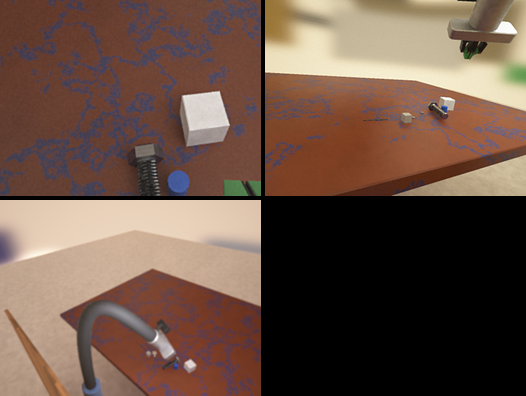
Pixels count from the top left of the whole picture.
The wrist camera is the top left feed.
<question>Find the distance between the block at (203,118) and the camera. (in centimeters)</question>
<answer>29.6 cm</answer>
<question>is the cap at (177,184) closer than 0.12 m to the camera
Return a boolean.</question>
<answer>false</answer>
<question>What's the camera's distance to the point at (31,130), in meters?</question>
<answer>0.354 m</answer>
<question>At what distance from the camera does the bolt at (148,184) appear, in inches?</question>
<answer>11.3 in</answer>
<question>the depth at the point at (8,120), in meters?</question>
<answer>0.362 m</answer>
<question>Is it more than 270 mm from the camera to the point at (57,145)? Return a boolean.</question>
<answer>true</answer>
